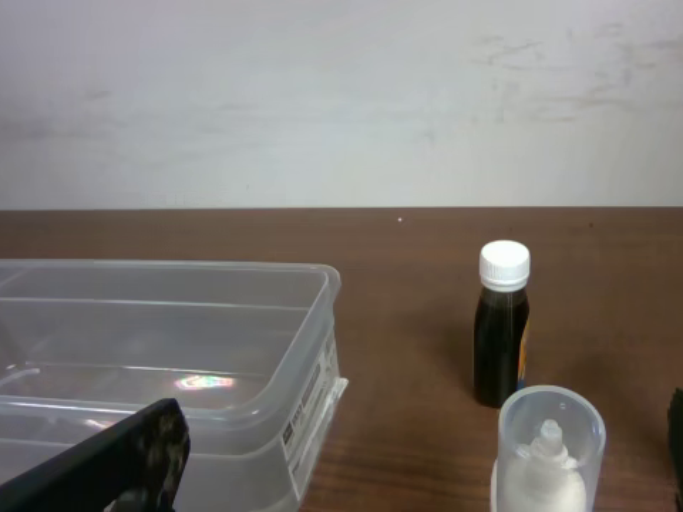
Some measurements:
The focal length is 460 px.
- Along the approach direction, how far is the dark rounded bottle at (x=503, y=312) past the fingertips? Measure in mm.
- The approach-axis offset between the TCP and the dark rounded bottle at (x=503, y=312) is 174 mm.
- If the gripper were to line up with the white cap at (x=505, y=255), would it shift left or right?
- In this image, the white cap at (x=505, y=255) sits on the gripper's right.
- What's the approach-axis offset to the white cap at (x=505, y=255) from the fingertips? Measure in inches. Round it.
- Only counting the approach direction, the white cap at (x=505, y=255) is forward of the fingertip plane by 7 in.
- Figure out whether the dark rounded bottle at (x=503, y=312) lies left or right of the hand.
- With the gripper as reference, the dark rounded bottle at (x=503, y=312) sits to the right.
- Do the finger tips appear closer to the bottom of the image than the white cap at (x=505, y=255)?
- Yes.
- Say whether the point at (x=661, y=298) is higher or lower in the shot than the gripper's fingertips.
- In the shot, the point at (x=661, y=298) appears higher than the gripper's fingertips.
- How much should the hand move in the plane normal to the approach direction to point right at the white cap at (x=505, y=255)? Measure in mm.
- To center the white cap at (x=505, y=255) on the tool axis, the gripper moves 58 mm right and 46 mm down.
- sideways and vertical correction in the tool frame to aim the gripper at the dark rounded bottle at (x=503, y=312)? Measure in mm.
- The in-plane displacement from the gripper axis to the dark rounded bottle at (x=503, y=312) amounts to 57 mm right and 80 mm down.
